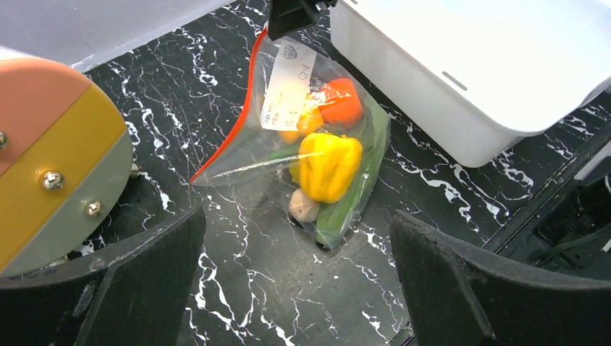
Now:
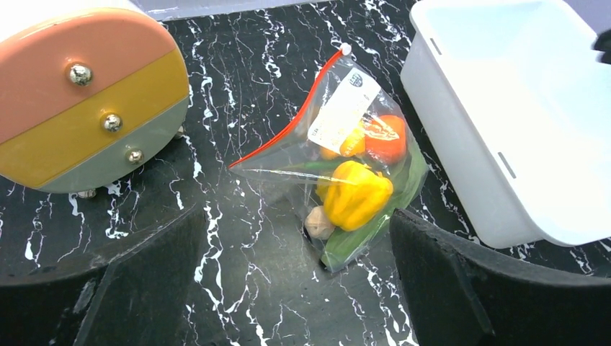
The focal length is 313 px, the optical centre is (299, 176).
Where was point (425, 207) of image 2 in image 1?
[399, 154]
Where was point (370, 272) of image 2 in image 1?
[369, 235]
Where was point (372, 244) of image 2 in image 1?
[361, 208]
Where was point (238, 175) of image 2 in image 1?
[205, 188]
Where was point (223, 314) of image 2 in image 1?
[238, 330]
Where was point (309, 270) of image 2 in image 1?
[309, 255]
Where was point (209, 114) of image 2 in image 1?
[159, 143]
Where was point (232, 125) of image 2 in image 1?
[186, 146]
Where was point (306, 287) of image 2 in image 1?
[311, 272]
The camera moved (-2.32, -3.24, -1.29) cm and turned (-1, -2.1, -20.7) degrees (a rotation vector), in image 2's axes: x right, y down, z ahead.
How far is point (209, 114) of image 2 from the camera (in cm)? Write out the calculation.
In image 1: (159, 143)
Lens distortion: small
Corrected for the turn = (159, 143) rotated by (1, 2.1, 20.7) degrees = (193, 93)
Shift in y = 93 - 114 = -21 px
Pixels from centre = 93 - 176 = -83 px
Depth = (focal length * move down - pixels from centre * move ahead) / shift = (313 * (-3.24) - (-83) * (-1.29)) / (-21) = (-1014.12 - 107.07) / (-21) = -1121.19 / (-21) = 53.4 cm
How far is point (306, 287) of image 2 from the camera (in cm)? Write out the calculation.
In image 1: (311, 272)
Lens distortion: small
Corrected for the turn = (311, 272) rotated by (1, 2.1, 20.7) degrees = (289, 266)
Shift in y = 266 - 287 = -21 px
Pixels from centre = 266 - 176 = 90 px
Depth = (focal length * move down - pixels from centre * move ahead) / shift = (313 * (-3.24) - 90 * (-1.29)) / (-21) = (-1014.12 - (-116.1)) / (-21) = -898.02 / (-21) = 42.8 cm
